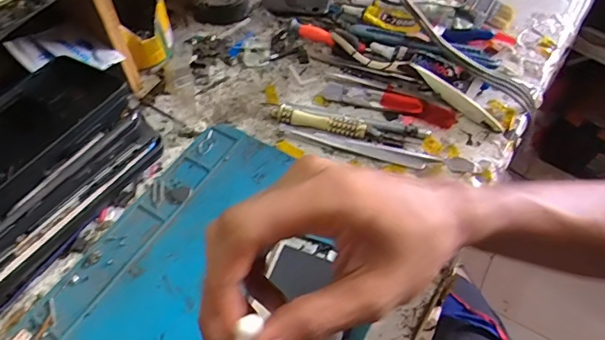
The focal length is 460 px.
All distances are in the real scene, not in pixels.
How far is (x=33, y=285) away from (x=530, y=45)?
1.623ft

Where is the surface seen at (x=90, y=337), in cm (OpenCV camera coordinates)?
(-14.0, 11.1, 30.5)

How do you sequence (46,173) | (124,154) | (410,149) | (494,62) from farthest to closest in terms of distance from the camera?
(494,62), (410,149), (124,154), (46,173)

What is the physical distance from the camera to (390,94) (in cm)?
42.8

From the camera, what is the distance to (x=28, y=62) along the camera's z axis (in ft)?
1.162

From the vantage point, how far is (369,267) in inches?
7.33

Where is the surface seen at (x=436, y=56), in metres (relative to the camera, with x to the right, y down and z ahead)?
(0.126, -0.107, 0.433)

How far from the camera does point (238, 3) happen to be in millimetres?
485

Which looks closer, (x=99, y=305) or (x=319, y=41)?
(x=99, y=305)

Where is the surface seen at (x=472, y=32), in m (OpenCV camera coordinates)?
(0.175, -0.141, 0.473)

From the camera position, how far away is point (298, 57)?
0.464 meters

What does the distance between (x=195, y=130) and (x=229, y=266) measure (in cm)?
26.5

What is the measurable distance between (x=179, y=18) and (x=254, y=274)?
37.4 cm

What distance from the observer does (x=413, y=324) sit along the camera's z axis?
12.01 inches

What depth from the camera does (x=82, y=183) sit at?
31.4cm

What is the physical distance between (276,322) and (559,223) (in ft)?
0.616

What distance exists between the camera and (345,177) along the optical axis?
0.177 meters

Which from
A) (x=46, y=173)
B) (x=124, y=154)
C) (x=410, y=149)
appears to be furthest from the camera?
(x=410, y=149)

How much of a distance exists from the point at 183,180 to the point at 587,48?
3.291 feet

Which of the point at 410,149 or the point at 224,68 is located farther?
the point at 224,68

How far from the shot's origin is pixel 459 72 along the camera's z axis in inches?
16.61

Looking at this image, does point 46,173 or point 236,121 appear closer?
point 46,173

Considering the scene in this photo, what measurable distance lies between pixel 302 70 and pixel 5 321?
1.047 ft
